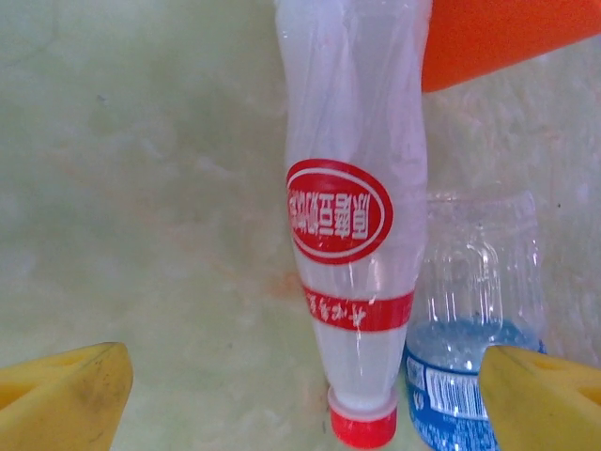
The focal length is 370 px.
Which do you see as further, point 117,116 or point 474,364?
point 474,364

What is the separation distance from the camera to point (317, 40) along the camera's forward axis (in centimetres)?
11.8

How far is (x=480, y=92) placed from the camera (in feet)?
0.761

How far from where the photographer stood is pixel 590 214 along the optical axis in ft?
1.037

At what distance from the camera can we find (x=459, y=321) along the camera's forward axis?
170mm

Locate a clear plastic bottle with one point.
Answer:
[352,216]

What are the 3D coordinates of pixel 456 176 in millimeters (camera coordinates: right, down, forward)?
(94, -30, 222)

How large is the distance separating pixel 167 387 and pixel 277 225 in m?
0.076

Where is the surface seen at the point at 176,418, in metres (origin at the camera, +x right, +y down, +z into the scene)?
(-0.048, 0.074, 0.140)

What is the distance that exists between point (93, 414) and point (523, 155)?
28.6 centimetres

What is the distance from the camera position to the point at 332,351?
0.472 ft

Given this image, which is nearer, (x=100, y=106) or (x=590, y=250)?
(x=100, y=106)

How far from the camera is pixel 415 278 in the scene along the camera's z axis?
0.465 ft

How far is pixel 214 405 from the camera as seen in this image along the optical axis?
14.8 centimetres

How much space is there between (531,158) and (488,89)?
0.220 feet

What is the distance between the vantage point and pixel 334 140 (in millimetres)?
121

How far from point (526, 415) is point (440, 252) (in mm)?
106
